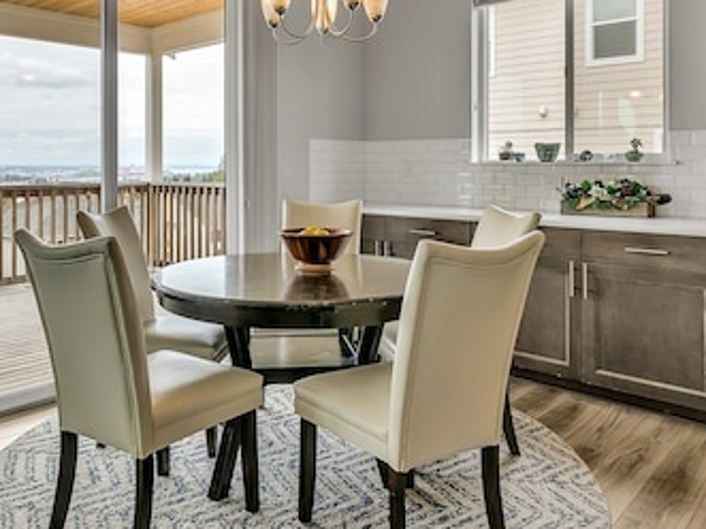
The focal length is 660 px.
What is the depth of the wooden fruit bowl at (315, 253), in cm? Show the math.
Opposite edges: (281, 235), (351, 235)
Actual size ≈ 26.1 cm
Apparent size = 351 − 281 = 70 px
Distance = focal length × actual size ÷ apparent size = 660 × 26.1 ÷ 70 = 246.1 cm
